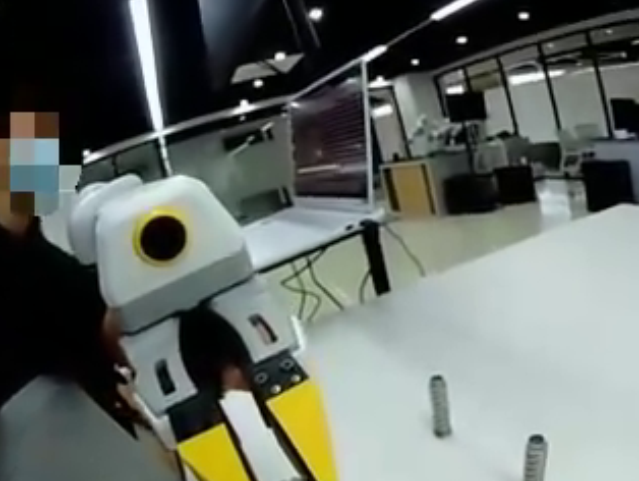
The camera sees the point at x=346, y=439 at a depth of 37 centimeters.
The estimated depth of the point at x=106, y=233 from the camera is 18 centimeters.
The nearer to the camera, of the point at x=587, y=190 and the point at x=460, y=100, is the point at x=587, y=190.
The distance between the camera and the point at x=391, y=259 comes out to 386 centimeters.
